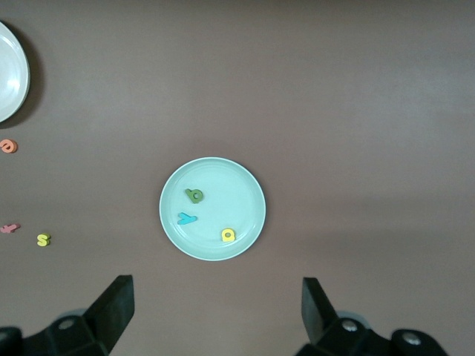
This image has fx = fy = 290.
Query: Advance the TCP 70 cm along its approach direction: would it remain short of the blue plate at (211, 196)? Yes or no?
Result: No
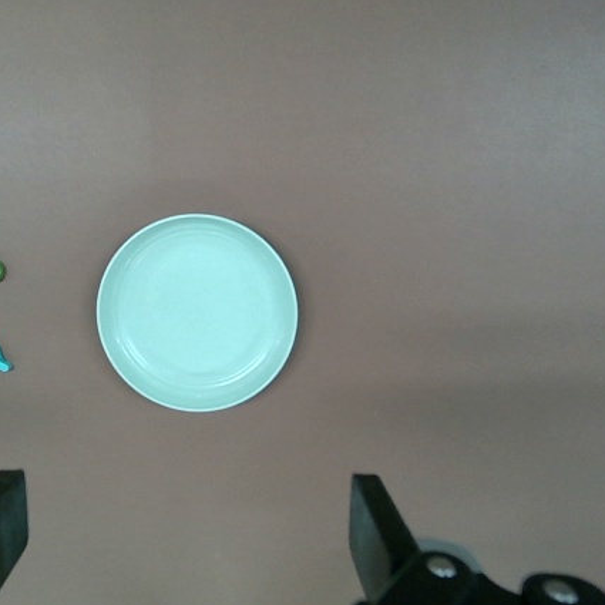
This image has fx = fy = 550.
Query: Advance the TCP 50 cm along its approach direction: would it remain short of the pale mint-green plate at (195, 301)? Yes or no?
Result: No
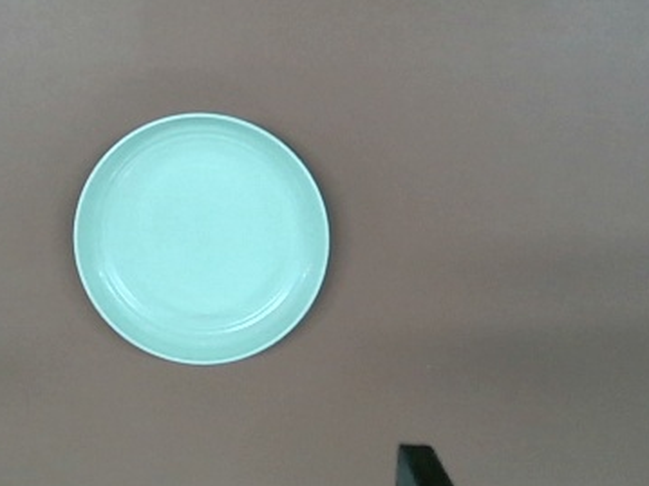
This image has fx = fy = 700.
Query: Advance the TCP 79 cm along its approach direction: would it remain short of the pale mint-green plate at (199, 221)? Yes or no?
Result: No
